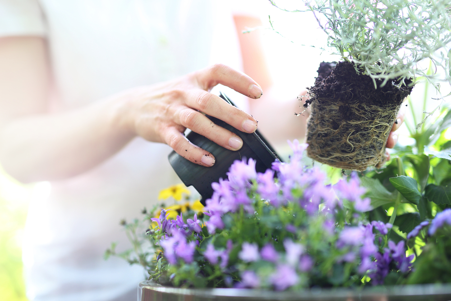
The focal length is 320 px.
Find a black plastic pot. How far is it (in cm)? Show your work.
Pixel: (221, 158)
Edges: (177, 173), (267, 142)
Apparent size = √((267 - 177)² + (173 - 142)²) = 95 px
Actual size ≈ 9.4 cm
Depth = focal length × actual size / apparent size = 320 × 9.4 / 95 = 31.7 cm
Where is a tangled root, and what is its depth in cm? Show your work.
Pixel: (352, 118)
Edges: (334, 166), (366, 75)
Apparent size = √((366 - 334)² + (166 - 75)²) = 96 px
Actual size ≈ 9.6 cm
Depth = focal length × actual size / apparent size = 320 × 9.6 / 96 = 32.0 cm
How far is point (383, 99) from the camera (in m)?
0.301
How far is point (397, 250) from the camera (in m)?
0.228
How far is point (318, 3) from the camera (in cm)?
28.4
